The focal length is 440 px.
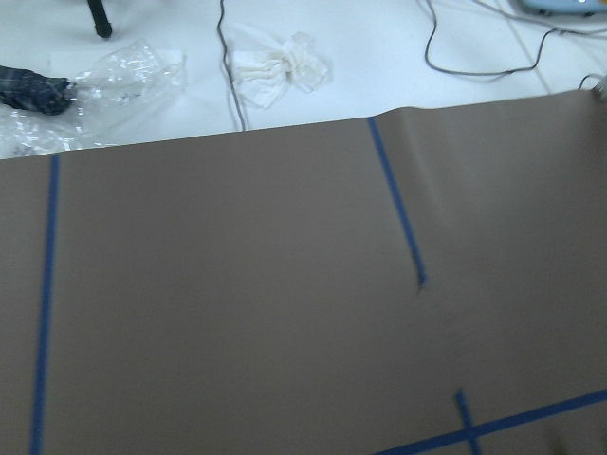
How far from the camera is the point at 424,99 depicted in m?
0.779

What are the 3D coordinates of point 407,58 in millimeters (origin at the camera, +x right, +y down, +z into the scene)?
(191, -318, 816)

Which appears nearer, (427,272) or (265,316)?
(265,316)

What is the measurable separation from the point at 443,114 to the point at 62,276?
1.711ft

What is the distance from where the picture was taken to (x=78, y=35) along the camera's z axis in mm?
747

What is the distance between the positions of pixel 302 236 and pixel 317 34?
0.473 m

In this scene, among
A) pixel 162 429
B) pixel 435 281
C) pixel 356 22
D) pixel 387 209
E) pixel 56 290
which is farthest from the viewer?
pixel 356 22

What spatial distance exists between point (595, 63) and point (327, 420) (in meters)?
0.870

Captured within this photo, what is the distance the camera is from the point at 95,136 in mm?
665

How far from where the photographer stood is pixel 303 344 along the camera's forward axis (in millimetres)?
459

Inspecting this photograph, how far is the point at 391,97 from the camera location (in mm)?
771

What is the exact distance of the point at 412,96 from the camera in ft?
2.552

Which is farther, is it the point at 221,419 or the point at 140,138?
the point at 140,138

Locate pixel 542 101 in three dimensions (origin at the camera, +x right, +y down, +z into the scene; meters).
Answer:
(0.353, -0.190, 0.653)

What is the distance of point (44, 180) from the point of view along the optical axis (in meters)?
0.509

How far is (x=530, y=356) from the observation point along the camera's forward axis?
18.98 inches

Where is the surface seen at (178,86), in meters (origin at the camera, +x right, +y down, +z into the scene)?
(-0.204, -0.234, 0.718)

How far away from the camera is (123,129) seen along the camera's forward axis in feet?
2.219

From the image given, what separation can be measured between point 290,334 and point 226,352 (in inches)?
2.69

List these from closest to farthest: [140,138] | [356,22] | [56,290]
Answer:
[56,290]
[140,138]
[356,22]

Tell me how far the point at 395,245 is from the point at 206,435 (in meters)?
0.287

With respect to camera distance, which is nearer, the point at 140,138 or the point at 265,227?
the point at 265,227

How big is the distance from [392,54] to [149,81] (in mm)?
433
